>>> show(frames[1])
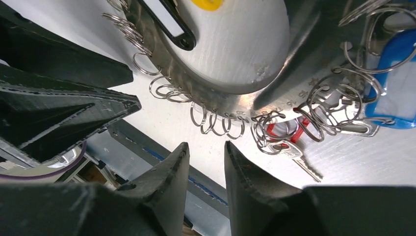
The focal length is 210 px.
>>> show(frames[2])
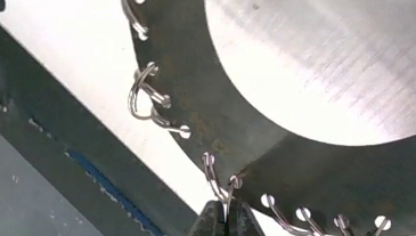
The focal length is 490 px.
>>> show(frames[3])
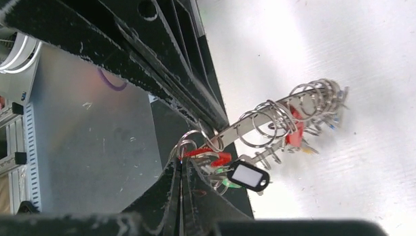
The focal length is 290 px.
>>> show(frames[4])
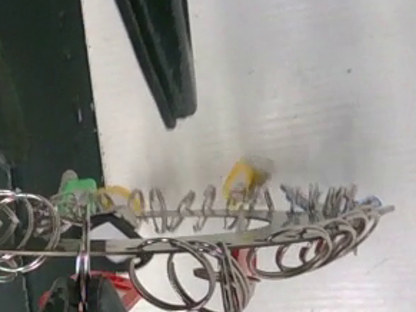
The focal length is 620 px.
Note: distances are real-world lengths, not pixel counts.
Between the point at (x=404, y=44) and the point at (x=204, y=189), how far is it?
12.8 cm
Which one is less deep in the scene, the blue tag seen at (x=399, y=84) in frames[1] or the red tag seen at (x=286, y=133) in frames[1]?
the blue tag
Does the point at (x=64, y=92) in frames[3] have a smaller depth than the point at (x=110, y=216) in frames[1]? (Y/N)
N
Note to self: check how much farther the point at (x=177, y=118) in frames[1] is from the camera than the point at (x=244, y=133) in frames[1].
4.6 cm
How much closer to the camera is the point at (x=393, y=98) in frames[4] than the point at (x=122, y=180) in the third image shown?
14.6 cm
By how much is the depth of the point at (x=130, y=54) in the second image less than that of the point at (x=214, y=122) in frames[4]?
10.4 cm
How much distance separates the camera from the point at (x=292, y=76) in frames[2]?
20.3 cm
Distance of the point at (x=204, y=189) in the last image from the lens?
36.2 cm
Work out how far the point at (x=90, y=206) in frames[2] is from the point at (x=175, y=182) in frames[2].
12.0 cm
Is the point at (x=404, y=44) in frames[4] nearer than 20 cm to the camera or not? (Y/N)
N
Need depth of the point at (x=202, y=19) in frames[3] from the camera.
47.0 cm
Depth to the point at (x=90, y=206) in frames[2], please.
38.9 cm
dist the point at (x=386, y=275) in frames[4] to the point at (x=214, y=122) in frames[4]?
12.4 cm
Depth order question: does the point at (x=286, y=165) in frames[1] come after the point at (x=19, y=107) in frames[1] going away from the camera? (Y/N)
Y
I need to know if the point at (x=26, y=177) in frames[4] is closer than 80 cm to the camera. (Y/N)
Y
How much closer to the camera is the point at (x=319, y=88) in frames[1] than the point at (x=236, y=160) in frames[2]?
3.7 cm
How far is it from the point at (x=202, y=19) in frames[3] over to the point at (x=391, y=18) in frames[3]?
25.2 cm
